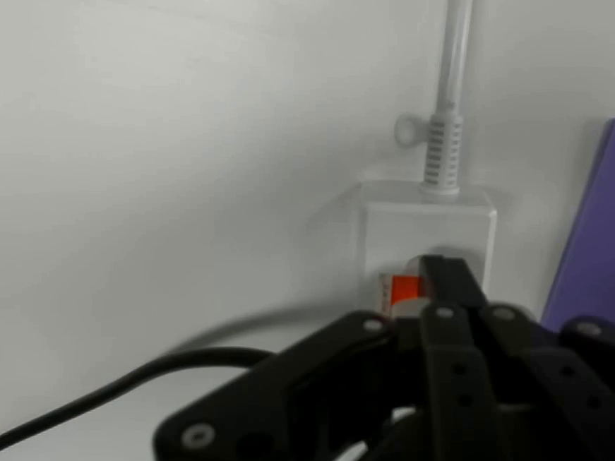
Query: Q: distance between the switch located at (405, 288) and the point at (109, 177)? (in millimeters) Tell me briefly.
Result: 135 millimetres or so.
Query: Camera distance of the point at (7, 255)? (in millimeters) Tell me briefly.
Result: About 246 millimetres.
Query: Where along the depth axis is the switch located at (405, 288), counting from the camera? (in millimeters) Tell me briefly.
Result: I'd say 189 millimetres.
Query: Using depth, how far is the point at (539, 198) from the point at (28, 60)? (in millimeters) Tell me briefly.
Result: About 217 millimetres.
